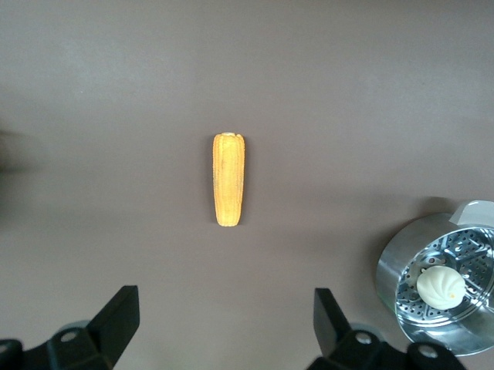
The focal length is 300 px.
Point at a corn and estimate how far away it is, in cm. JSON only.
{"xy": [228, 146], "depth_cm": 45.9}
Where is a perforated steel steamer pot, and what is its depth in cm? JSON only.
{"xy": [457, 240], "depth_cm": 53.9}
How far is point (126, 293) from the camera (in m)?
0.138
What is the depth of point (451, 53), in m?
0.480
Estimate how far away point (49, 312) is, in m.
0.565
